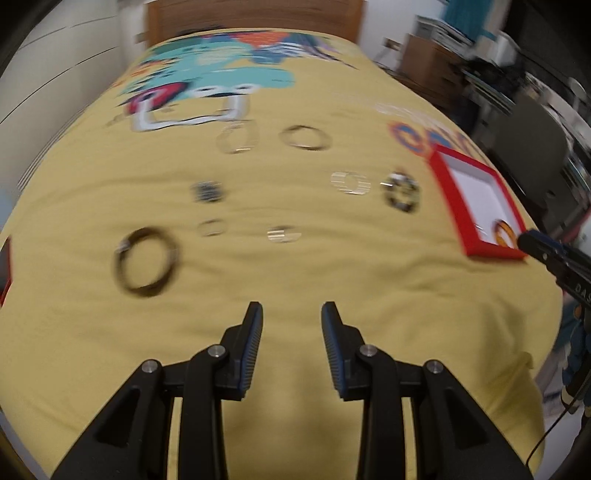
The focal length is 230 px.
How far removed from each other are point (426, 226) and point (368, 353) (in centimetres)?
24.2

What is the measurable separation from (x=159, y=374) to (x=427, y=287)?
0.247 m

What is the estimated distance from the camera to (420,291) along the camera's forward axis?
0.692 ft

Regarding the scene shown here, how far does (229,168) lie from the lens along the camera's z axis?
0.272 m

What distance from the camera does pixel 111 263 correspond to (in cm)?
19.3

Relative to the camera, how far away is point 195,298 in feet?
0.628

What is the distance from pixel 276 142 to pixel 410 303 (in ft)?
0.910

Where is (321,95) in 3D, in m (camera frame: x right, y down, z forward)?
(0.068, -0.359, 0.438)

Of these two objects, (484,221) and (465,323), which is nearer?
(465,323)

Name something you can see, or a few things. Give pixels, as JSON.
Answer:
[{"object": "beaded bracelet", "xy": [402, 191]}, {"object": "dark bangle", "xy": [147, 260]}, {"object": "pale ring", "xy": [351, 181]}, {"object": "thin silver bangle", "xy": [238, 137]}, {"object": "headboard", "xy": [255, 16]}, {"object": "gold bangle", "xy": [306, 137]}]

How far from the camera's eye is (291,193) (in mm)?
259

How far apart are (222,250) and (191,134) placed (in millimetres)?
230

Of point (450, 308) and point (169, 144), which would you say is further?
point (169, 144)

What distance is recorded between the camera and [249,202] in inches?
9.78

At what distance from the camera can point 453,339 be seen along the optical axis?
0.601 ft

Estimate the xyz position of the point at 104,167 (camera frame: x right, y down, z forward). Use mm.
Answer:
(-318, -138, 267)

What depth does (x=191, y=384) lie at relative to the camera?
0.191 ft
